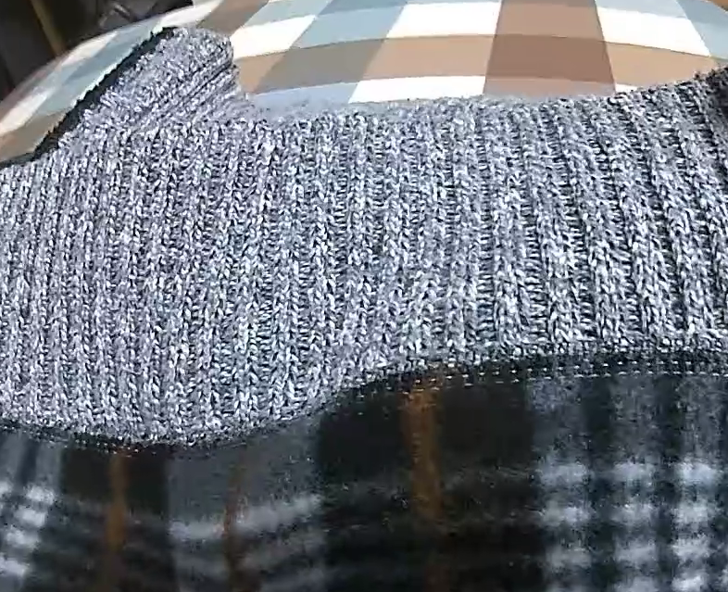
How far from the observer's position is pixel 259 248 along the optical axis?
4.73 inches

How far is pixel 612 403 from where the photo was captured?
0.09 m

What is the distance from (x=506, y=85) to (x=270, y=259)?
0.20 m

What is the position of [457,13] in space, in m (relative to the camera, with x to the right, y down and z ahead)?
(0.050, -0.193, 0.349)

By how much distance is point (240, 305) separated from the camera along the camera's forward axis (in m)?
0.12

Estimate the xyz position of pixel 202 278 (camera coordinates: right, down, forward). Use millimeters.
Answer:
(-35, -5, 120)

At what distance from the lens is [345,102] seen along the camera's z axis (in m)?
0.28

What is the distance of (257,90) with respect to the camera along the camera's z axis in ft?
1.03

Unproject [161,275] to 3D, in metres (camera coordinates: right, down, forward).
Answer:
(-0.045, -0.006, 0.122)

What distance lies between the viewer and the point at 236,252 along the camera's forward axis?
120mm

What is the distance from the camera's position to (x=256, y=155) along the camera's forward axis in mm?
126

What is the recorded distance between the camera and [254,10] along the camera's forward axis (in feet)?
1.43

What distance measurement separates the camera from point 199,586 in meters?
0.11
